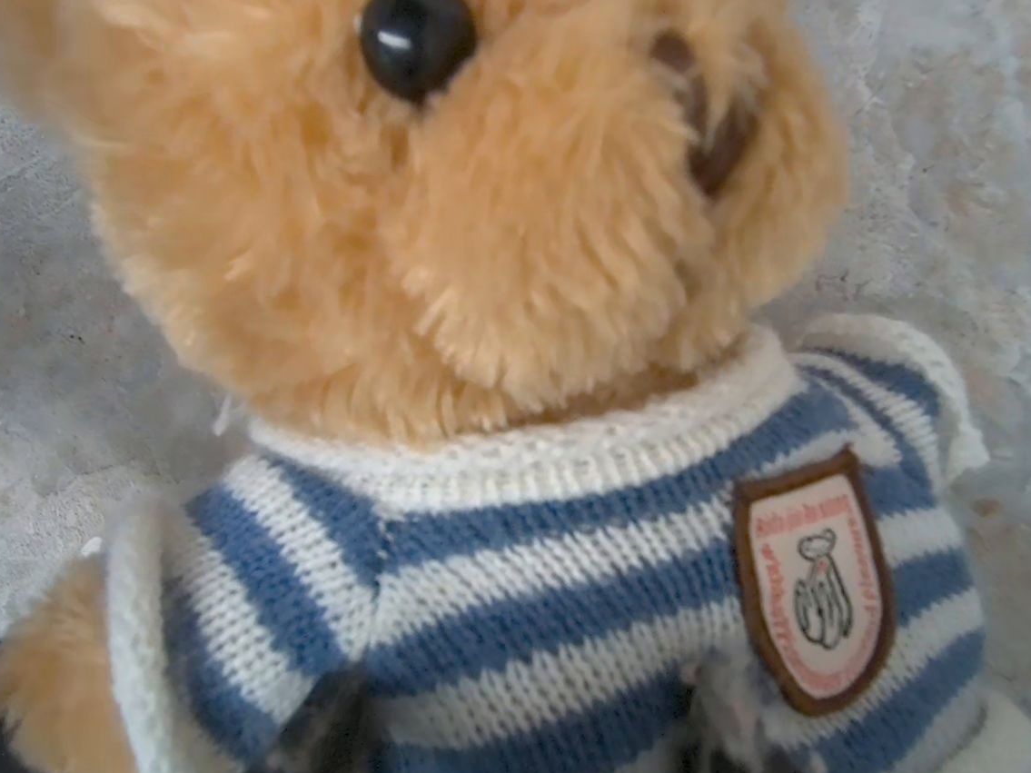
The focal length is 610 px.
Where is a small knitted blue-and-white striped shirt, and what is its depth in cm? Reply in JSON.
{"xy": [514, 568], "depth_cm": 8.5}
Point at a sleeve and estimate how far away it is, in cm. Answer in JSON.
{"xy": [242, 579], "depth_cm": 9.2}
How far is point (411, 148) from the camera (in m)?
0.077
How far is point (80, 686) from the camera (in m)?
0.100
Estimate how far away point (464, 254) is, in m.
0.075
